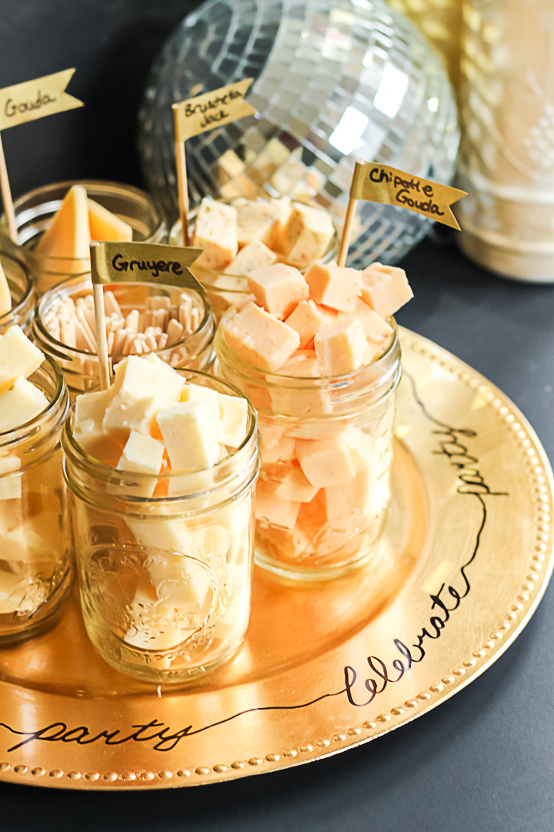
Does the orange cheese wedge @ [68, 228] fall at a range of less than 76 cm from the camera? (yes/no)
yes
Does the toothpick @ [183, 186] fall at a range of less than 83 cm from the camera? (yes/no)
yes
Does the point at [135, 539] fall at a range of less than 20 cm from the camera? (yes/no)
no
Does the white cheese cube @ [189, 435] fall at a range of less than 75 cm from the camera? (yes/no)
yes
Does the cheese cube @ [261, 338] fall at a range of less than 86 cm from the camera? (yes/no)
yes
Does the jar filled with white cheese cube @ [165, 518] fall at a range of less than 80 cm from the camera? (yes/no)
yes
